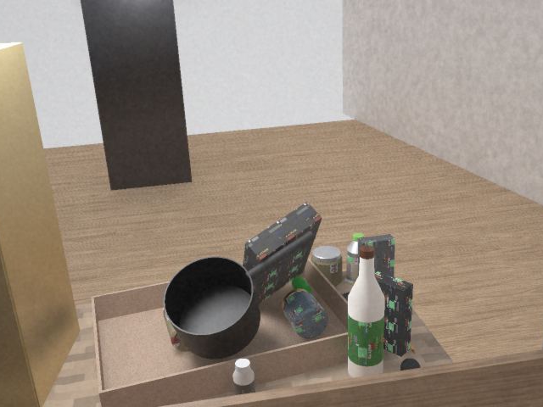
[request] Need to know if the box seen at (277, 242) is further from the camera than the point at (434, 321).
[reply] no
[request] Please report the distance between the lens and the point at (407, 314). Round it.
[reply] about 4 feet
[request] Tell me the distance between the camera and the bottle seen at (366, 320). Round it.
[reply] about 4 feet
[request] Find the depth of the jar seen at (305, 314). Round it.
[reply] about 4 feet
